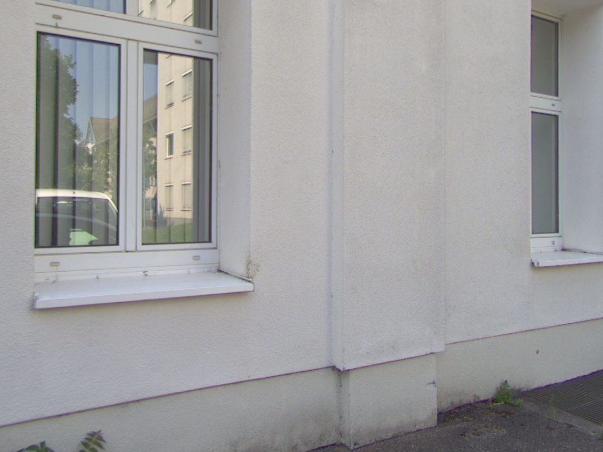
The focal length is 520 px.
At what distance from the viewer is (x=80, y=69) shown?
3.21 metres

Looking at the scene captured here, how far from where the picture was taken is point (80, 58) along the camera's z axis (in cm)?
320

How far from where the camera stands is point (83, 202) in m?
3.26

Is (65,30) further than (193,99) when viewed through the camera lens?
No

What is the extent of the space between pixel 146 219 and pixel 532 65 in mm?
4357

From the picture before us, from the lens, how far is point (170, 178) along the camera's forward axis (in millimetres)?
3679

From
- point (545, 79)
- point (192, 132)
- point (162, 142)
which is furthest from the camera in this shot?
point (545, 79)

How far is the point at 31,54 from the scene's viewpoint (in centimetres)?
283

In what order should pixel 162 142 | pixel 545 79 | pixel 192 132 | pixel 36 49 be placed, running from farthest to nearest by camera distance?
1. pixel 545 79
2. pixel 192 132
3. pixel 162 142
4. pixel 36 49

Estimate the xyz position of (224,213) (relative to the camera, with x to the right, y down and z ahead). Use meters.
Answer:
(-0.48, -0.07, 3.11)

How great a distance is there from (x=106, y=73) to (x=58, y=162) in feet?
2.05

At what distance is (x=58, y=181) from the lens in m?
3.17

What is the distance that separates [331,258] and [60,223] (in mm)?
1745

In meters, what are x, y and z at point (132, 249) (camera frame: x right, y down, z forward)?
(-1.00, 0.14, 2.95)

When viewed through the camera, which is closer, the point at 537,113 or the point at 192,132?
the point at 192,132

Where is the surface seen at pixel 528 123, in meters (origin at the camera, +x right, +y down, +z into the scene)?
(2.32, -1.03, 5.58)

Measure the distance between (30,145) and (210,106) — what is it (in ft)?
3.53

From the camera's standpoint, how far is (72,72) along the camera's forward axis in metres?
3.17

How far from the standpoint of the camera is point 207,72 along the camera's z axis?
124 inches

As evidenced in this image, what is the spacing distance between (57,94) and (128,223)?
0.99 metres

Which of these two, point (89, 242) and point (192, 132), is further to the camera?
point (192, 132)

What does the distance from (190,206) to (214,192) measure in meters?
0.56

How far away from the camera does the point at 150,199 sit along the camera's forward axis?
353 centimetres
